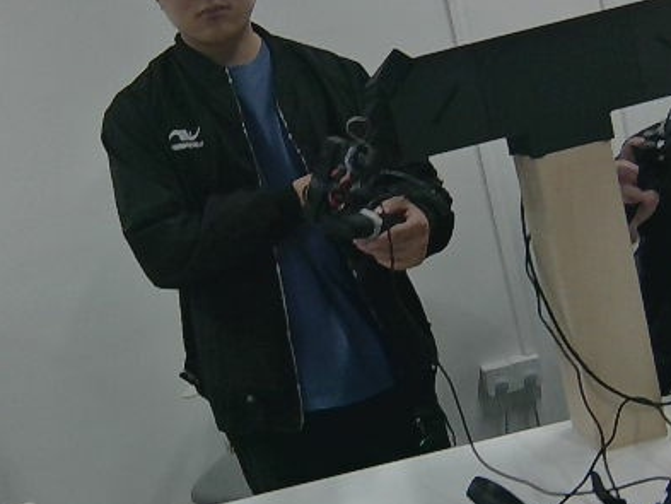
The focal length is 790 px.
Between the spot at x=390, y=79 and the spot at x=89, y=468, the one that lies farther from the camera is the spot at x=89, y=468.
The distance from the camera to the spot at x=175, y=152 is 1.3 metres.
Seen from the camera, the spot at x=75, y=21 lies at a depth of 2.1 metres.
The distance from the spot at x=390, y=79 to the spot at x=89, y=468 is 1.8 metres.
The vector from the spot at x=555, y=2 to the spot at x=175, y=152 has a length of 1.4 metres.
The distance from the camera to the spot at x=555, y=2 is 2.3 metres.
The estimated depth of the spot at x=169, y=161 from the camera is 1.3 metres.
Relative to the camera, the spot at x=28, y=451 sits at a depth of 2.3 metres.
